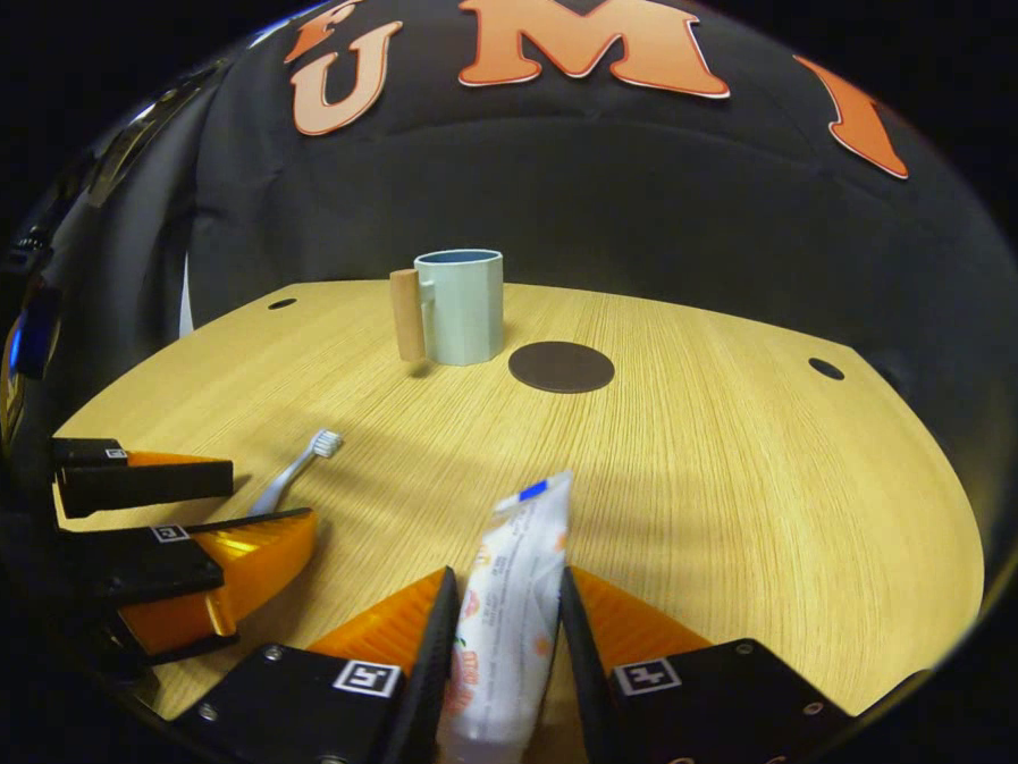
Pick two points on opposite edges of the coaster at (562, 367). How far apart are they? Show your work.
Actual span ~ 9.6 cm
Opposite edges: (509, 367), (614, 367)
Span in the image = 614 - 509 = 105 px
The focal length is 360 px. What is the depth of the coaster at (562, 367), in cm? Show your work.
Depth = focal length * actual span / span in the image = 360 * 9.6 / 105 = 32.9 cm
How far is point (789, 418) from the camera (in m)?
0.255
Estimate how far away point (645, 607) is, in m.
0.103
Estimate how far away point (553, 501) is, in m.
0.170
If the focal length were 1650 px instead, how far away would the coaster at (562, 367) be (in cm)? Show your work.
Depth = focal length * actual span / span in the image = 1650 * 9.6 / 105 = 150.9 cm
